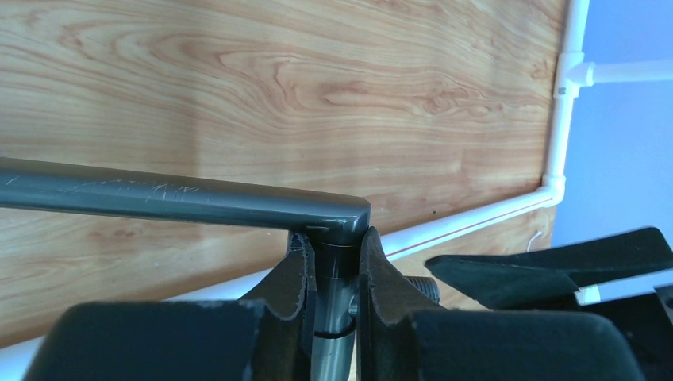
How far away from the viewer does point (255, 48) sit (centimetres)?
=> It's about 22.8 cm away.
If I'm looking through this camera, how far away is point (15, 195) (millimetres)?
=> That's 105 mm.
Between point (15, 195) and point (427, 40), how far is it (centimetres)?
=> ~33.1 cm
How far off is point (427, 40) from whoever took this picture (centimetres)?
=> 33.4 cm, roughly.
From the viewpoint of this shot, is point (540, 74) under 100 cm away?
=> Yes
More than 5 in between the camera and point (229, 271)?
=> Yes
